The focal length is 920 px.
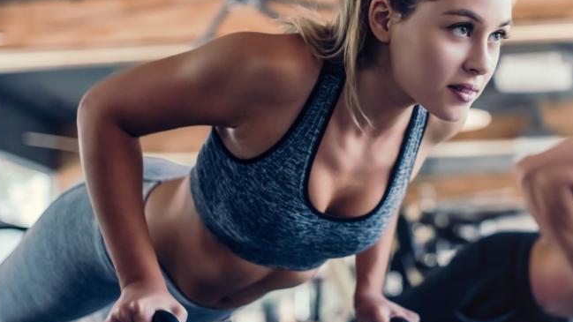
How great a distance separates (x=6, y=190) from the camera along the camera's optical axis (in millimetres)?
9250

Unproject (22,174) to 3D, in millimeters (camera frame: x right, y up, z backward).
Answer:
(-2656, -141, -9574)

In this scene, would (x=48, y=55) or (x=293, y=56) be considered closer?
(x=293, y=56)

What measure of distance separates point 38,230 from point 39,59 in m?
4.92

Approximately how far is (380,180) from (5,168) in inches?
330

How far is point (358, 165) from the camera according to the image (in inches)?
53.8

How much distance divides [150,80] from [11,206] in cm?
848

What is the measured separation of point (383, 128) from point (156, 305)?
1.46 ft

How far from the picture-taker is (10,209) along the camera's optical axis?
9318 mm

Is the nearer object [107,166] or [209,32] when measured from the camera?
[107,166]

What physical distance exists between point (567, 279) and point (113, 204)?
115 cm

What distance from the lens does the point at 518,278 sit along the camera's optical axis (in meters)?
2.11

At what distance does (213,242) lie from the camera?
1.48 metres

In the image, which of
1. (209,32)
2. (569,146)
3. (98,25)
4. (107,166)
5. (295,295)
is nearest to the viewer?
(107,166)

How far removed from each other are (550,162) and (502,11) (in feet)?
2.86

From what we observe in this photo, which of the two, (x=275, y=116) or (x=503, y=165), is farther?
(x=503, y=165)

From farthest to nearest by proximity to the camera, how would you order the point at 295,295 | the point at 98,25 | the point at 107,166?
the point at 295,295 > the point at 98,25 > the point at 107,166

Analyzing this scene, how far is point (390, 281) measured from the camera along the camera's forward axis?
6.12m

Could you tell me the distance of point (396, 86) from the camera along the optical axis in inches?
51.3

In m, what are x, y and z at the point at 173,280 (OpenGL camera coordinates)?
(-0.19, -0.20, -1.56)

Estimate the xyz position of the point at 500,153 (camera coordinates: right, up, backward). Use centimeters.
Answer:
(222, 9, -940)

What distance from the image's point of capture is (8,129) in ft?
30.0

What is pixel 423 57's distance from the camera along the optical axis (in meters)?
1.21
